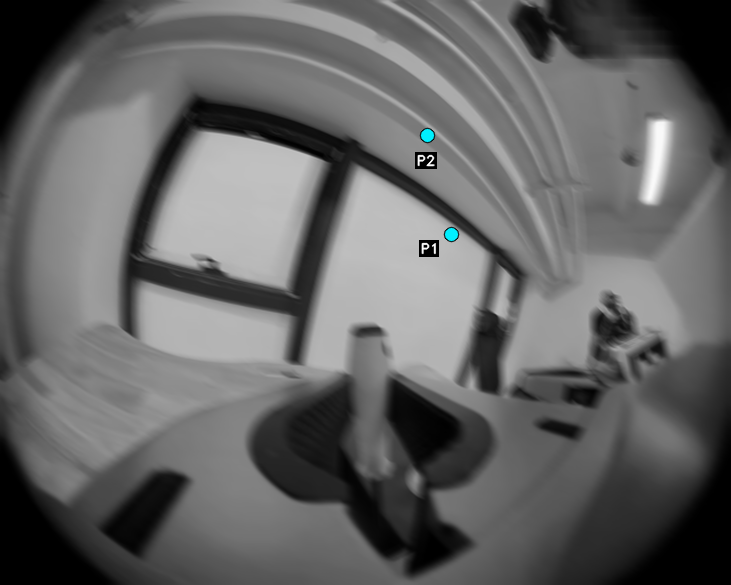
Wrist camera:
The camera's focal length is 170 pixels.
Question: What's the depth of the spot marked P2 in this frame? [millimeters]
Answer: Around 603 mm.

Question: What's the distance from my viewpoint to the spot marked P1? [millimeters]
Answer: Around 1195 mm.

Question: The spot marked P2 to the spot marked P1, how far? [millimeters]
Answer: Around 753 mm.

